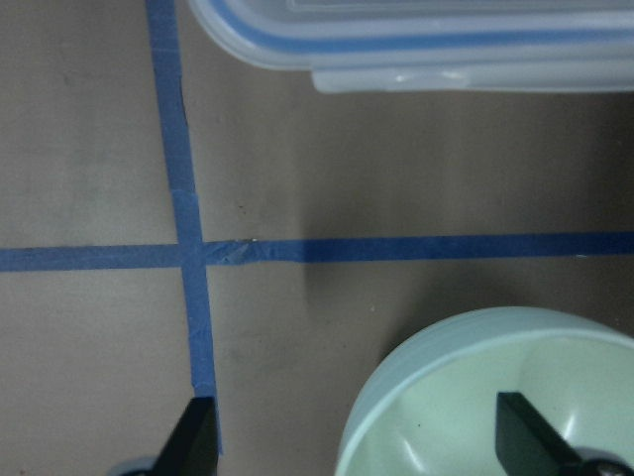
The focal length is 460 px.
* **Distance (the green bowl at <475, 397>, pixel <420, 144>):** 114 mm.
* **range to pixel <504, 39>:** 92 mm.
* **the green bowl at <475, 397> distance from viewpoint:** 204 mm.
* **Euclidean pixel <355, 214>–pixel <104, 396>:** 140 mm.
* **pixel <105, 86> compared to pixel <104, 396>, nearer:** Pixel <105, 86>.
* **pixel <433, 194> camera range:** 181 mm.
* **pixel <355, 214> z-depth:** 183 mm.
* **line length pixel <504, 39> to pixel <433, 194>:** 93 mm.
